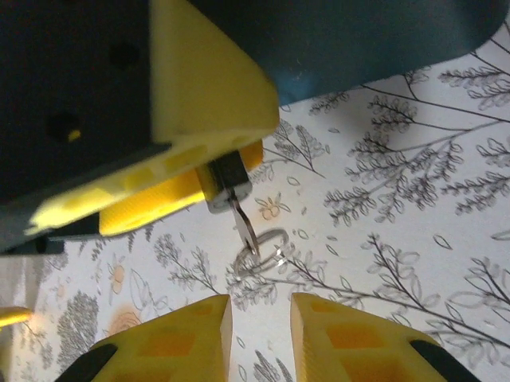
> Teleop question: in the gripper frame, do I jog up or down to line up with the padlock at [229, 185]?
up
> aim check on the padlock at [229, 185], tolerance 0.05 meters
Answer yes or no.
yes
